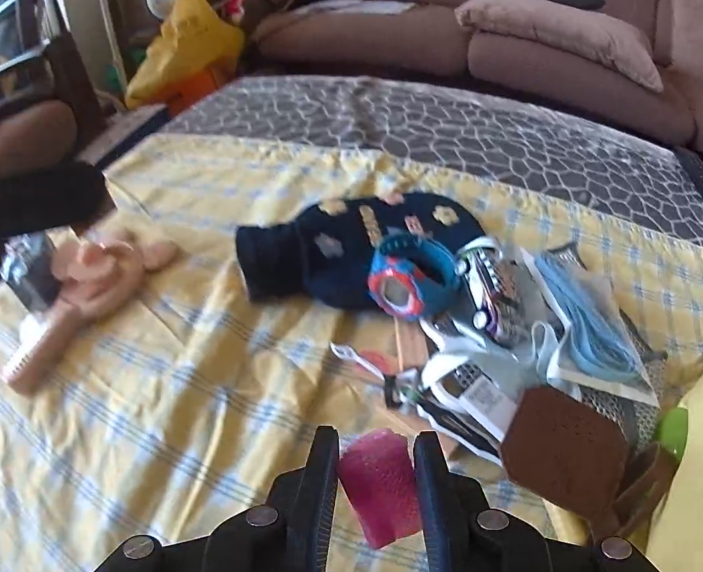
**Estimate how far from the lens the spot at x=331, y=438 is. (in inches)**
4.2

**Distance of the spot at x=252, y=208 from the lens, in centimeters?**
34.6

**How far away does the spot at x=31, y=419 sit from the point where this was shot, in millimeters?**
212

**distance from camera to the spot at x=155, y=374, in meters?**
0.231

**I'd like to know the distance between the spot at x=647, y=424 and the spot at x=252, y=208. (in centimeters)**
33.5

